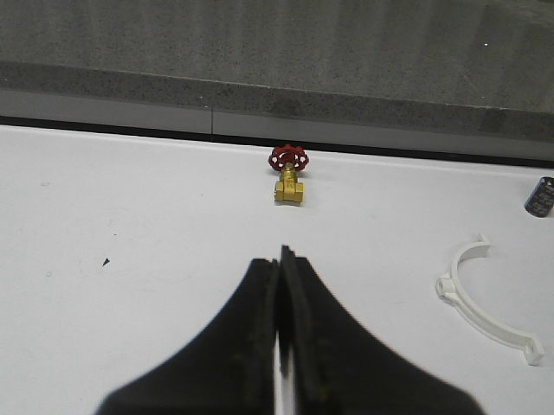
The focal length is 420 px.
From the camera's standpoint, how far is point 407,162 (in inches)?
24.32

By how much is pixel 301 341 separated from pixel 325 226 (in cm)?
42.5

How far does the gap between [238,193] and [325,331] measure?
45.3cm

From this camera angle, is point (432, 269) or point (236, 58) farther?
point (236, 58)

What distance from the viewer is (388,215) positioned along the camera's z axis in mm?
526

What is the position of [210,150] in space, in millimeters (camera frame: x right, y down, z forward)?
(-94, -54, 595)

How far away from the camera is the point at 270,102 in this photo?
564 millimetres

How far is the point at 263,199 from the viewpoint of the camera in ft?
1.72

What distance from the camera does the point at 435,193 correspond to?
0.57m

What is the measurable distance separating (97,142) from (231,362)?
0.57 meters

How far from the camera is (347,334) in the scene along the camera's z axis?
0.261 feet

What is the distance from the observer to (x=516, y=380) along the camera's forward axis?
0.37m

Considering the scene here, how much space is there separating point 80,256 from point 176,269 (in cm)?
9.6

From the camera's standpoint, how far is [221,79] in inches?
21.69

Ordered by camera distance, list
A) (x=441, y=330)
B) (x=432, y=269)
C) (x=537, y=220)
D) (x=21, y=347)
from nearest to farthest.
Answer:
(x=21, y=347), (x=441, y=330), (x=432, y=269), (x=537, y=220)

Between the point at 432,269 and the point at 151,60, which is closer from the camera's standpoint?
the point at 432,269

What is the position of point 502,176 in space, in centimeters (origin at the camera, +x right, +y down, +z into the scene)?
(32.3, -1.6, 61.5)

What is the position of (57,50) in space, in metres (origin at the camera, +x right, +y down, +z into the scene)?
(-0.290, -0.182, 0.565)

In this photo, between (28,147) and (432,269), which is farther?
(28,147)

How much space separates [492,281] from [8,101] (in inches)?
25.20

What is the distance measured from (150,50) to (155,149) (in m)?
0.14

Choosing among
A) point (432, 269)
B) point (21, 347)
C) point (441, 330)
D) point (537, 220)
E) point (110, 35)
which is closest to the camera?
point (21, 347)

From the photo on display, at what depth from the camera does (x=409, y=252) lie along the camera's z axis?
48.3 cm
